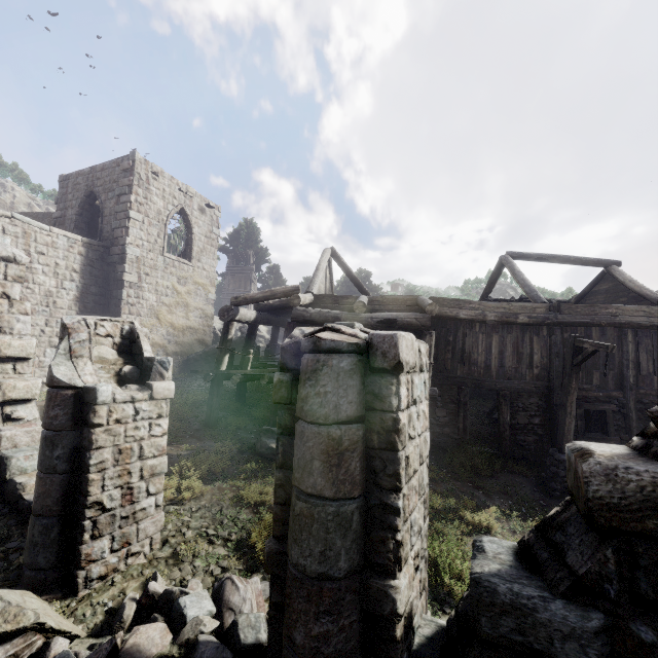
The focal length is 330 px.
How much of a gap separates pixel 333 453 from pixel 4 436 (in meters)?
7.93

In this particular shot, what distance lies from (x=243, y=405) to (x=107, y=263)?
31.9ft

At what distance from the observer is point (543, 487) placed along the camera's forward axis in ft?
33.4

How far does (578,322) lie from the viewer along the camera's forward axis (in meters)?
11.9

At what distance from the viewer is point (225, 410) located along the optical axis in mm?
13062

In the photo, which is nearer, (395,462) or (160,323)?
(395,462)

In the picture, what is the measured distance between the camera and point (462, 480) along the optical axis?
995cm

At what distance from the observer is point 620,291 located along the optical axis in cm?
1503

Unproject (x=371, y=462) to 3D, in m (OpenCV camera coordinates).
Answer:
(0.38, 1.17, 2.90)

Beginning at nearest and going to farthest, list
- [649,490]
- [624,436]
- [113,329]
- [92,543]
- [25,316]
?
[649,490], [92,543], [113,329], [25,316], [624,436]

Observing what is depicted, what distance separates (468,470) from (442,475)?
1.05 m

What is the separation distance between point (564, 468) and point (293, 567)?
33.6 ft

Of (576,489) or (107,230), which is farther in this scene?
(107,230)

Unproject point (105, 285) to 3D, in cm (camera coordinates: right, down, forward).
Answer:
(-1067, -208, 1570)

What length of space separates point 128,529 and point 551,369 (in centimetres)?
1317

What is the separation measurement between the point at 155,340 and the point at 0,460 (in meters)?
10.6

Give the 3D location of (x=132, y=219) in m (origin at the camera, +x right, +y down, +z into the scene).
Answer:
(-9.36, -5.21, 15.64)

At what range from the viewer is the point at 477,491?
9422mm

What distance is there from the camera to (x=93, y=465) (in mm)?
4910

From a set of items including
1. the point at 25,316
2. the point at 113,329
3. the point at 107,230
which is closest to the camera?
the point at 113,329

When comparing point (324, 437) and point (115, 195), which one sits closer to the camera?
point (324, 437)

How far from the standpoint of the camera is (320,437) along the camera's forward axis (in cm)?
282

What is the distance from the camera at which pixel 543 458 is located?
11.8 metres
